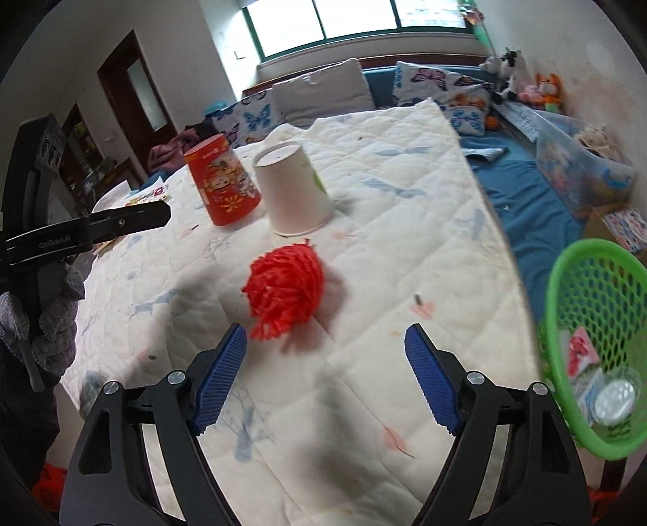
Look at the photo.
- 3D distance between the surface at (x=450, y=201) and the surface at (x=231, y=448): 29.6 cm
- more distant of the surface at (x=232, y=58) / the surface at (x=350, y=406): the surface at (x=232, y=58)
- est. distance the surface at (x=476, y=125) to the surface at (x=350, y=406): 140.1 cm
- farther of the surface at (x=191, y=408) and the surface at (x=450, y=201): the surface at (x=450, y=201)
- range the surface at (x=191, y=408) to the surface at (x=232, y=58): 234.2 cm
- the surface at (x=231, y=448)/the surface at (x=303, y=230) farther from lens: the surface at (x=303, y=230)
